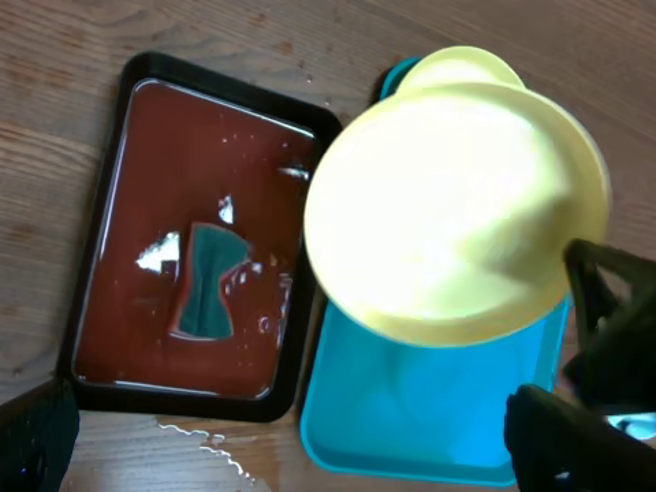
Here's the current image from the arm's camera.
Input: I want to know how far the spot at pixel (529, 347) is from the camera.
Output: 53.3 centimeters
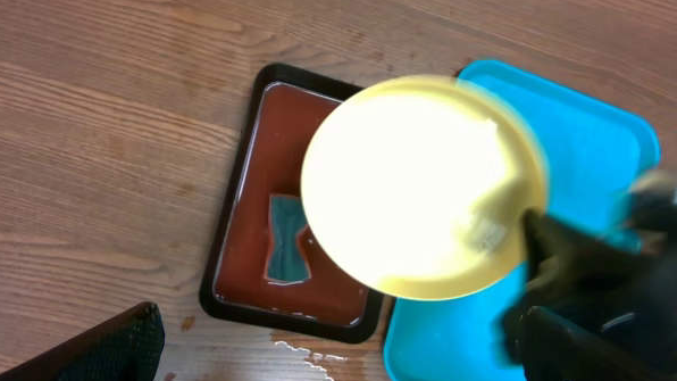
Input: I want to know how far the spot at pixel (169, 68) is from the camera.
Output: 41.1 centimeters
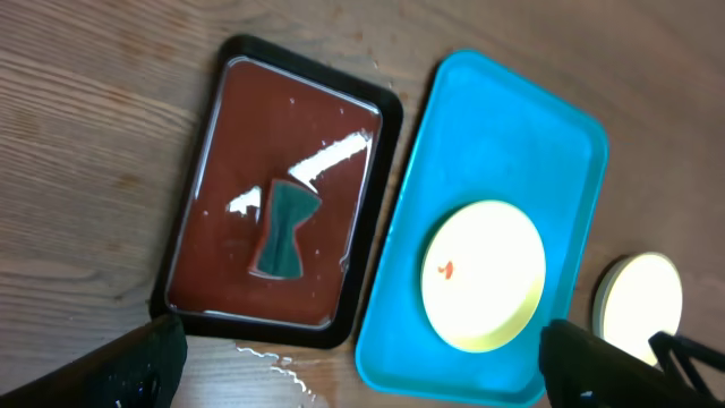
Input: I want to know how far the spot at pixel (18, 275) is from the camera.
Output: 30.4 centimeters
